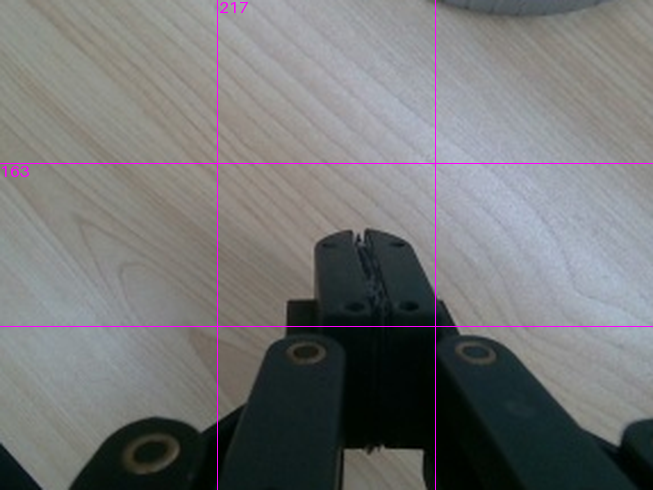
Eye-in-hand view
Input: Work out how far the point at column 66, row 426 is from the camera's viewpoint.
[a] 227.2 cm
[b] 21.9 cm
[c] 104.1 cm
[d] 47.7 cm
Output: b
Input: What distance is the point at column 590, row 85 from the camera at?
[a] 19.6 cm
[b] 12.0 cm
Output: a
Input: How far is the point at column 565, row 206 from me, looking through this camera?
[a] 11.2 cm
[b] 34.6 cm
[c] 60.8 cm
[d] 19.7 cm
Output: d
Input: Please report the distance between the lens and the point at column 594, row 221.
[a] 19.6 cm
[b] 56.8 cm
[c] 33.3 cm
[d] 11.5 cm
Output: a
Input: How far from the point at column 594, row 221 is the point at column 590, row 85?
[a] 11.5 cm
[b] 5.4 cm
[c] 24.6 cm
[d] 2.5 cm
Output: b
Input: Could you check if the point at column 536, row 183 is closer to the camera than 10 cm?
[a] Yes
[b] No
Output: b
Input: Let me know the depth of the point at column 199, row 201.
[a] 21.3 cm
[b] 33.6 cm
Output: a
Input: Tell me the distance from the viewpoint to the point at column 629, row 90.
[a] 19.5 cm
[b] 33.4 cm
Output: a
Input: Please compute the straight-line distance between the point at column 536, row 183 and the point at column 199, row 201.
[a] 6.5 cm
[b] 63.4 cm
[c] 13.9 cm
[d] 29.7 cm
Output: c
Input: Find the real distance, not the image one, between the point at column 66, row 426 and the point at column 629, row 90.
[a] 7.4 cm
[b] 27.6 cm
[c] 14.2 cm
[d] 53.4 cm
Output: b
